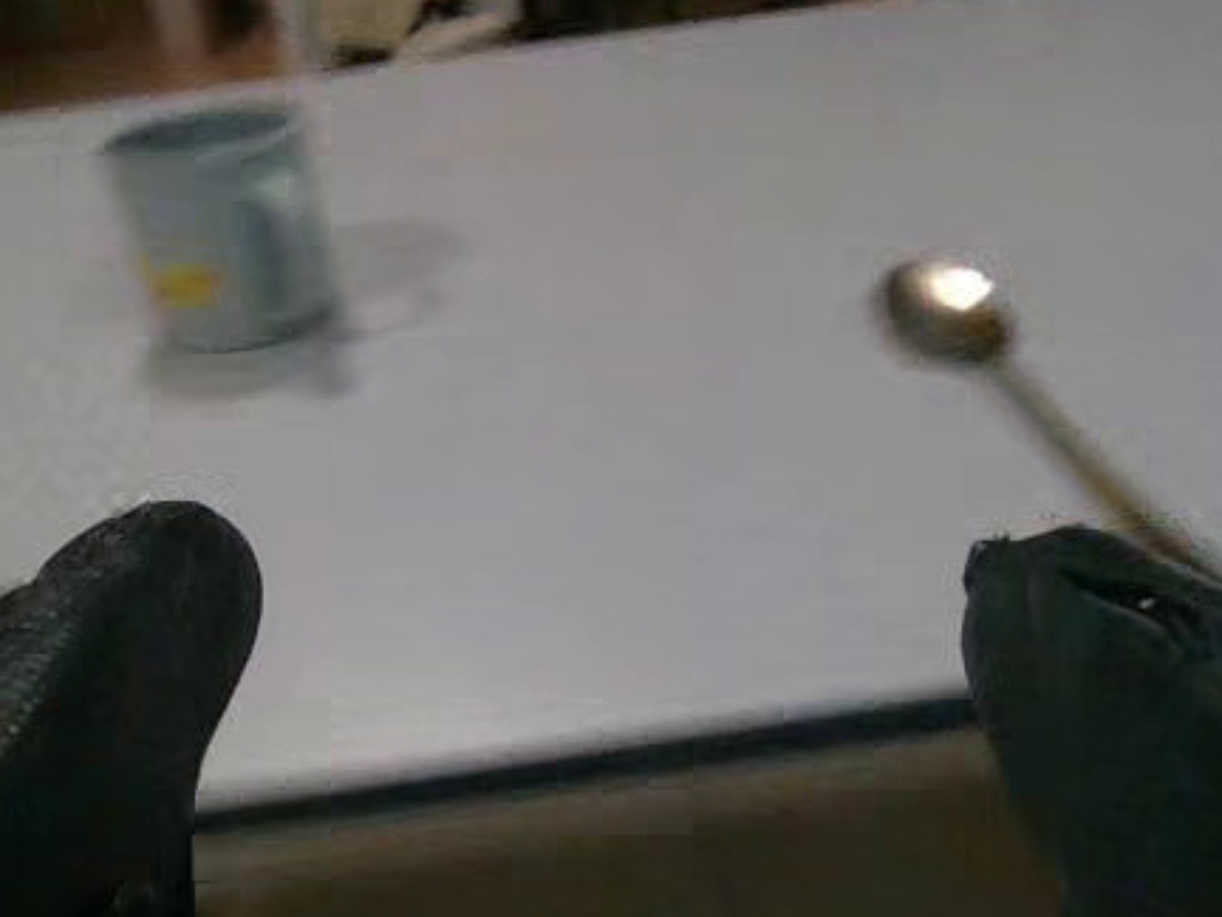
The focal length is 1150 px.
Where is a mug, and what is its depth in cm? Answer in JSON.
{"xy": [213, 182], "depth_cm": 40.4}
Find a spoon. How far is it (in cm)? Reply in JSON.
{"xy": [943, 309], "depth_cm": 37.6}
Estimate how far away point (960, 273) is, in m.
0.38
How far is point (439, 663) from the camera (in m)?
0.29
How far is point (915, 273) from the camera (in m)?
0.39
